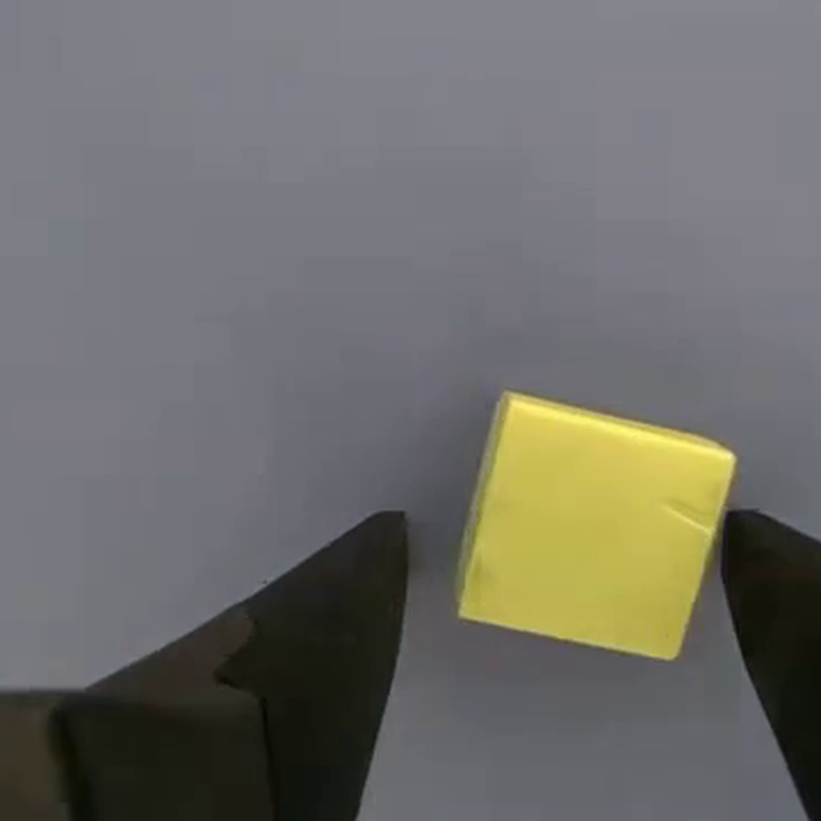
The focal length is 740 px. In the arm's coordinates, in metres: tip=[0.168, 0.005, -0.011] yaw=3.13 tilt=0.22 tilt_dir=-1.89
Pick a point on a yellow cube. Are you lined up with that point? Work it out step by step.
Yellow cube: at (589, 525)
Where the gripper would land: (561, 540)
Error right in the image ≈ 0.001 m
Error up in the image ≈ 0.009 m
Image right, in the arm's axes = (cos(yaw), sin(yaw)) = (cos(3.13), sin(3.13)) = (-1.000, 0.012)
Image up, in the arm's axes = (-sin(yaw), cos(yaw)) = (-0.012, -1.000)
Move = error right × image right + error up × image up = 0.001 × (-1.000, 0.012) + 0.009 × (-0.012, -1.000) = (-0.001, -0.009) m
Goal = tip + move = (0.168, 0.005) + (-0.001, -0.009) = (0.167, -0.004) m
Distance to move = √((-0.001)² + (-0.009)²) = 0.009 m
Lined up (within 0.02 m)? 0.009 < 0.02, so yes
